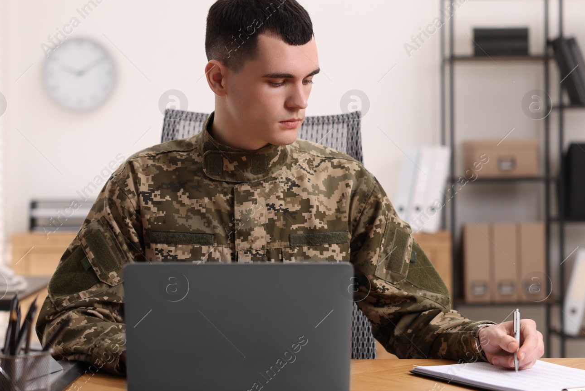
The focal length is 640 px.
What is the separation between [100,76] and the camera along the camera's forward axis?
306 cm

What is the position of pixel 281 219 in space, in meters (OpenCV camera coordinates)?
(-0.02, 0.05, 1.34)

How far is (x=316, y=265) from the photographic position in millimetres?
747

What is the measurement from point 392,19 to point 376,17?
8 centimetres

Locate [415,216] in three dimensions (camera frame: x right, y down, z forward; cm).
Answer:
(55, 9, 291)

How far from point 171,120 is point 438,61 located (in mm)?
2045

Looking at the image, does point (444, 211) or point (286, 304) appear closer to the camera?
point (286, 304)

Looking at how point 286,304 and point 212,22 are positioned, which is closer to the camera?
point 286,304

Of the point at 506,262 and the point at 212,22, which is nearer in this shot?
the point at 212,22

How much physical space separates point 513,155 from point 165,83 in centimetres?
169

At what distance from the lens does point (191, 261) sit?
130 cm

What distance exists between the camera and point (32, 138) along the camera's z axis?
3062 millimetres

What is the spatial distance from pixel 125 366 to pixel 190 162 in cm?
52

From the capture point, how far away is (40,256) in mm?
2764

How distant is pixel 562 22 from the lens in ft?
10.5

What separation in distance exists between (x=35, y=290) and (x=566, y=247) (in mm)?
2517

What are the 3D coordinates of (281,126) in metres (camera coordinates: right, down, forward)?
(-0.02, -0.13, 1.20)

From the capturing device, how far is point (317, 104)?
3134 millimetres

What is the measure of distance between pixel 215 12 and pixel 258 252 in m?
0.51

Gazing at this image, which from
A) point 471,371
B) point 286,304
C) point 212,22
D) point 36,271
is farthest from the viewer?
point 36,271

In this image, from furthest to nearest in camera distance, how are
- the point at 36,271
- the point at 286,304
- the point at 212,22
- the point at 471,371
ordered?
the point at 36,271 → the point at 212,22 → the point at 471,371 → the point at 286,304

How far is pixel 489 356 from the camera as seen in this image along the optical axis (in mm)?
1030

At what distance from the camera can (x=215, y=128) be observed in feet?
4.49
